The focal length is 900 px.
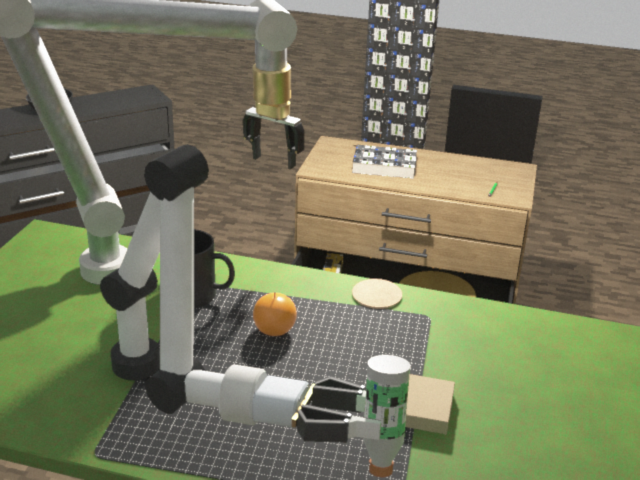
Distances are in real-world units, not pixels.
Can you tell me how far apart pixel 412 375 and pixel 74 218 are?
5.404 feet

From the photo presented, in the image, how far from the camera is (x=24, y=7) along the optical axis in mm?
1276

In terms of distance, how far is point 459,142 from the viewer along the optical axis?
3696 millimetres

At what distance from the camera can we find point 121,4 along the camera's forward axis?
1347 mm

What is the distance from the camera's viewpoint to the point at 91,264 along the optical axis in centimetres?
153.4

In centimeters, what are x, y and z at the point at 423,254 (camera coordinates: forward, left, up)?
(244.5, -28.2, -4.0)

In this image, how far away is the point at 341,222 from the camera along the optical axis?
2.499 m

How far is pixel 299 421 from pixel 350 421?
61mm

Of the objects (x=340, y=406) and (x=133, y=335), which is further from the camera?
(x=133, y=335)

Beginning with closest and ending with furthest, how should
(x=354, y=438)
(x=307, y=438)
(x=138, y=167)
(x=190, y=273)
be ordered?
1. (x=307, y=438)
2. (x=190, y=273)
3. (x=354, y=438)
4. (x=138, y=167)

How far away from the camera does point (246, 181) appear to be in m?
3.657

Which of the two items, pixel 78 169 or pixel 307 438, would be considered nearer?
pixel 307 438

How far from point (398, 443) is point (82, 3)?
2.557ft

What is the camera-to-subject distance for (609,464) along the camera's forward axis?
1.208 m

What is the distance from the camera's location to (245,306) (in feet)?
4.917

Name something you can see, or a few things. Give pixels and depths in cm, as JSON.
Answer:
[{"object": "box", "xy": [429, 404], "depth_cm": 126.5}, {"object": "coaster", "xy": [377, 294], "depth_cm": 153.5}]

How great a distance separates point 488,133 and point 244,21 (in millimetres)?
2361

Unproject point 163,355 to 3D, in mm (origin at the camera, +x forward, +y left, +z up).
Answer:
(1145, 200, -147)
